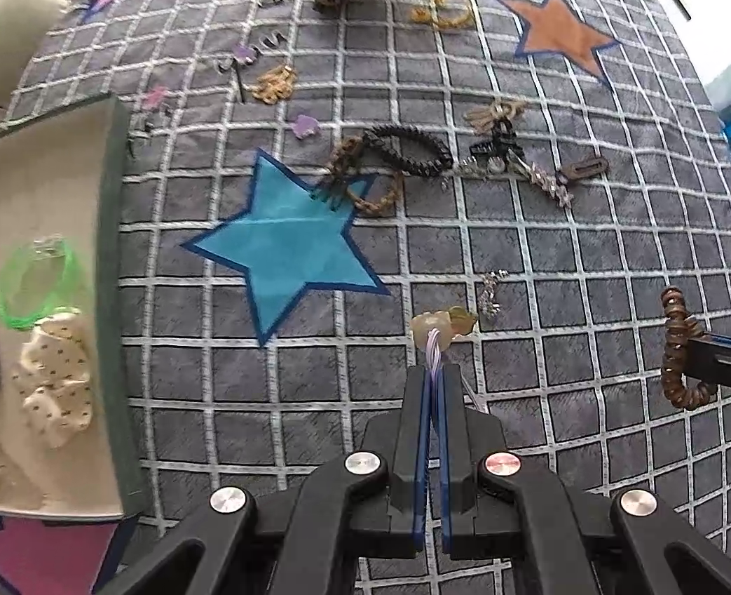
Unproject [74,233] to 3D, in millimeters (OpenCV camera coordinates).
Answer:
(-219, -42, 267)

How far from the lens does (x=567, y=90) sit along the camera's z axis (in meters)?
0.325

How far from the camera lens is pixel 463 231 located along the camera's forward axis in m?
0.288

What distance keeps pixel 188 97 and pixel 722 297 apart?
48.9 centimetres

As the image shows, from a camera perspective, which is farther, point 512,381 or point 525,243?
point 525,243

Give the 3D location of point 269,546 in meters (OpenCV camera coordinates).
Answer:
(-0.020, 0.046, 0.070)

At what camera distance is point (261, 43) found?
320 mm

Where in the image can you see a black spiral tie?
(413, 149)

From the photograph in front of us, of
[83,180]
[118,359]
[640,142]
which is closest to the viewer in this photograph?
[118,359]

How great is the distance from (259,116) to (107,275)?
159 mm

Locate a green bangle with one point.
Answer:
(38, 278)

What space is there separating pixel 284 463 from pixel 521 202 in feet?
0.790

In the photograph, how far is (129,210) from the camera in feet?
0.913

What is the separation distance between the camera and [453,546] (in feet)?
0.227

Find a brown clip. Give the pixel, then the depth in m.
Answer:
(584, 170), 0.305 m

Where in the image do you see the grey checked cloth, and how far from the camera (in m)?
(571, 320), 0.276 m

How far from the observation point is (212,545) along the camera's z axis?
6.1 centimetres

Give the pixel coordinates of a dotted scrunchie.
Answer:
[55, 376]

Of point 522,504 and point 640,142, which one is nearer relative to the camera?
point 522,504

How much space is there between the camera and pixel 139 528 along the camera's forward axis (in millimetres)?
230

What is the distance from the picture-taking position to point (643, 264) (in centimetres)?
28.9

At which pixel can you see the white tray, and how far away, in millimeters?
(101, 320), 235 millimeters

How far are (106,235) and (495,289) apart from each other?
266 millimetres
